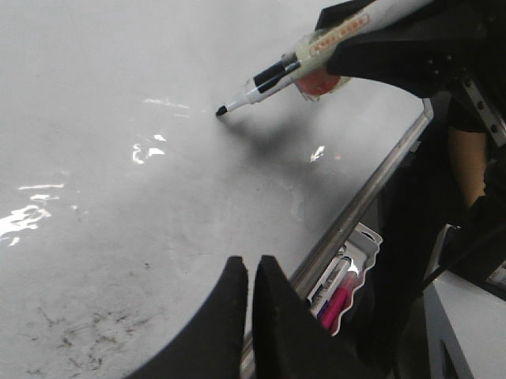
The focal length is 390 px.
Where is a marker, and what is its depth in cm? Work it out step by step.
Pixel: (315, 49)
Opposite edges: (310, 34), (326, 61)
Size in the image = sqrt((326 - 310)^2 + (61 - 34)^2) = 31 px
Real size ≈ 1.7 cm
Depth = focal length * real size / size in the image = 390 * 1.7 / 31 = 21.4 cm
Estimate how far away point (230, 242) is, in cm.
24.4
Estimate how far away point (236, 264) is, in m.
0.103
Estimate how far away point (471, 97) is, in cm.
22.6
